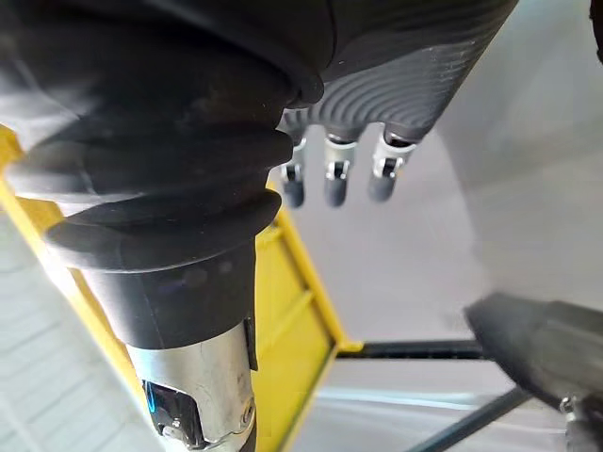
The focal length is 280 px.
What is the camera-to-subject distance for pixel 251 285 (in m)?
0.089

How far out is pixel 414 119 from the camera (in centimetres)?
10.3

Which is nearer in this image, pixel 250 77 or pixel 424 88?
pixel 250 77

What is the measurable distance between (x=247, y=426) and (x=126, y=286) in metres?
0.062

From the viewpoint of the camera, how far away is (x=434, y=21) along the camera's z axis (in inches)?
2.48

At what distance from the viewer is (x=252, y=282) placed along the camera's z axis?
0.290 feet

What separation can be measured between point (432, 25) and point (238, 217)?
0.199 feet

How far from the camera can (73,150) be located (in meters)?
0.049

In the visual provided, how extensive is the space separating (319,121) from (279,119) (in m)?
0.036

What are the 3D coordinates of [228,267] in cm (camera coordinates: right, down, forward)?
(-1.8, 0.8, 7.8)

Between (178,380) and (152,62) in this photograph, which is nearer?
(152,62)

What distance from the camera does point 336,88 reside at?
0.258 feet

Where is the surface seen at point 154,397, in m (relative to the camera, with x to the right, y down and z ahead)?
(-0.036, 0.042, 0.074)

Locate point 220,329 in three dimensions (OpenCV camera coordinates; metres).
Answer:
(-0.021, 0.026, 0.081)

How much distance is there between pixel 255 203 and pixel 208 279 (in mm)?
24

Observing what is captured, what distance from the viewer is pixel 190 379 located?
0.076 m

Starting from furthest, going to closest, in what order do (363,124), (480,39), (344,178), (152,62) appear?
(344,178) → (363,124) → (480,39) → (152,62)

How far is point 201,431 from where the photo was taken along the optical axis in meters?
0.082

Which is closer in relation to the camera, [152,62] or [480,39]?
[152,62]

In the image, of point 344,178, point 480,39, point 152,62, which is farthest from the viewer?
point 344,178

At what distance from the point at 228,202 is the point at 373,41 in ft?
0.159

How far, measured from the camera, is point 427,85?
8.2 centimetres

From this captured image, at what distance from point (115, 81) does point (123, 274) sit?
0.130 ft
